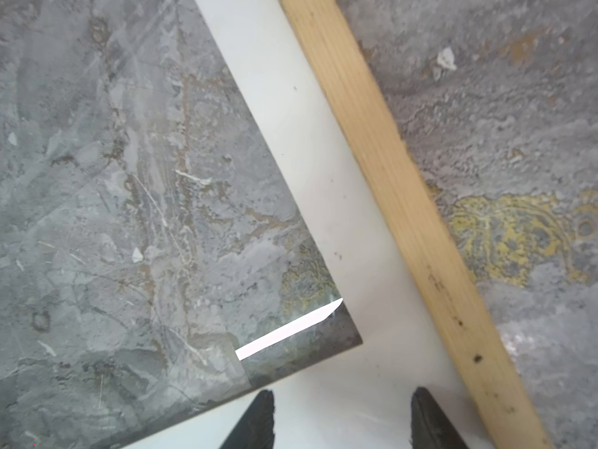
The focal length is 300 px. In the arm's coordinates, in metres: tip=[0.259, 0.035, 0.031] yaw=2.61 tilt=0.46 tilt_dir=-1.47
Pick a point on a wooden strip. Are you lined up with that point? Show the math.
Wooden strip: at (417, 227)
Where the gripper would land: (351, 377)
Offset right in the picture ≈ 0.023 m
Offset up in the picture ≈ 0.053 m
Picture right, in the arm's axes = (cos(yaw), sin(yaw)) = (cos(2.61), sin(2.61)) = (-0.862, 0.507)
Picture up, in the arm's axes = (-sin(yaw), cos(yaw)) = (-0.507, -0.862)
Move = offset right × picture right + offset up × picture up = 0.023 × (-0.862, 0.507) + 0.053 × (-0.507, -0.862) = (-0.047, -0.034) m
New position = tip + move = (0.259, 0.035) + (-0.047, -0.034) = (0.212, 0.001) m
Distance to move = √((-0.047)² + (-0.034)²) = 0.058 m
Lined up (within 0.02 m)? 0.058 ≥ 0.02, so no
